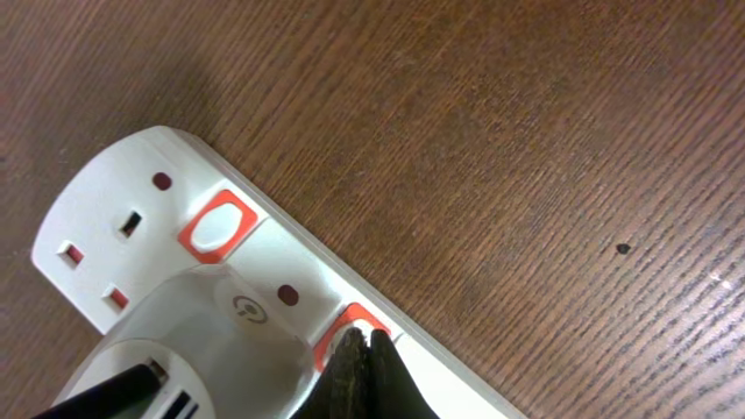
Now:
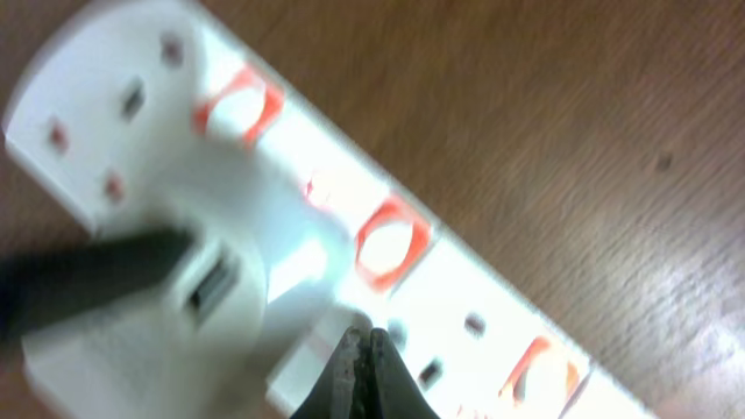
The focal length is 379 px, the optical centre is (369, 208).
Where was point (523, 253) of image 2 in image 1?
[491, 336]
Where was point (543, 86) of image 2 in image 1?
[497, 178]
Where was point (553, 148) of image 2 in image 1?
[512, 235]
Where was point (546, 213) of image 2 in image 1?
[510, 297]
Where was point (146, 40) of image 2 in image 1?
[139, 171]
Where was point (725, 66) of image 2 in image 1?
[669, 150]
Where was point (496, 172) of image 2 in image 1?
[459, 260]
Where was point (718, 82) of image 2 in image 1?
[665, 164]
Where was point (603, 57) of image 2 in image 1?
[552, 147]
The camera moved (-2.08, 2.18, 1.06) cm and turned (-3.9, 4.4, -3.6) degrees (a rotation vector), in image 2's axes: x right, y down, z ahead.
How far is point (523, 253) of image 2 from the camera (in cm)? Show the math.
In image 1: (491, 336)
Lens distortion: small
With the camera's turn undone = (491, 336) rotated by (3.9, -4.4, 3.6) degrees = (450, 312)
Disparity in x = 450 - 523 = -73 px
Pixels from centre = 450 - 369 = 81 px
Depth = (focal length * move right - pixels from centre * move ahead) / disparity = (379 * (-2.08) - 81 * 1.06) / (-73) = (-788.32 - 85.86) / (-73) = -874.18 / (-73) = 12.0 cm
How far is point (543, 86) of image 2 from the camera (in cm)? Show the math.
In image 1: (497, 178)
Lens distortion: small
With the camera's turn undone = (497, 178) rotated by (3.9, -4.4, 3.6) degrees = (468, 160)
Disparity in x = 468 - 543 = -75 px
Pixels from centre = 468 - 369 = 99 px
Depth = (focal length * move right - pixels from centre * move ahead) / disparity = (379 * (-2.08) - 99 * 1.06) / (-75) = (-788.32 - 104.94) / (-75) = -893.26 / (-75) = 11.9 cm
